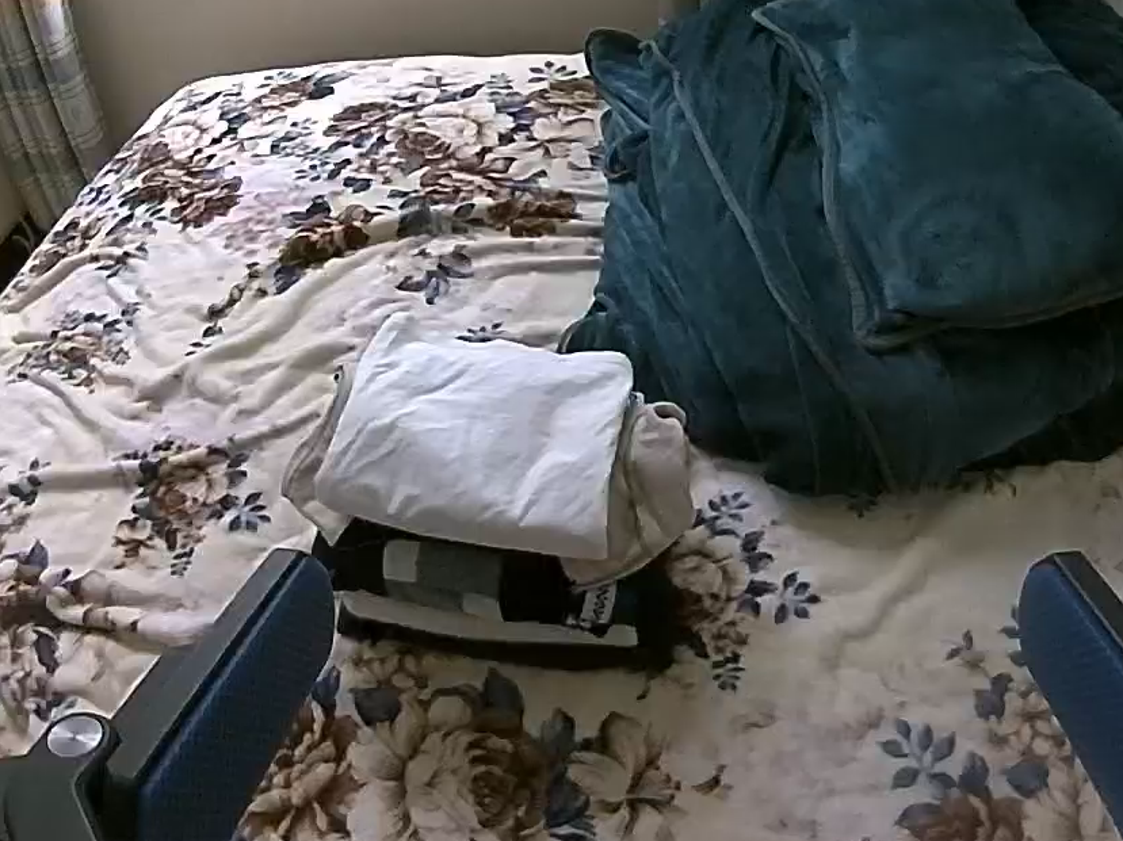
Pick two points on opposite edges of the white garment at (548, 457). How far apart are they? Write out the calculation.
True size ~ 29.6 cm
Edges: (330, 415), (687, 484)
Size in pixels = sqrt((687 - 330)**2 + (484 - 415)**2) = 364 px
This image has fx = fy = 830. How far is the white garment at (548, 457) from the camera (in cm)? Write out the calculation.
Depth = focal length * true size / size in pixels = 830 * 29.6 / 364 = 67.5 cm
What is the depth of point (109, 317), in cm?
101.2
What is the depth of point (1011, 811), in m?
0.57
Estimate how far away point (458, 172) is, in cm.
124.9
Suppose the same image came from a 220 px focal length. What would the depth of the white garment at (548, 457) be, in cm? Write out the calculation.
Depth = focal length * true size / size in pixels = 220 * 29.6 / 364 = 17.9 cm
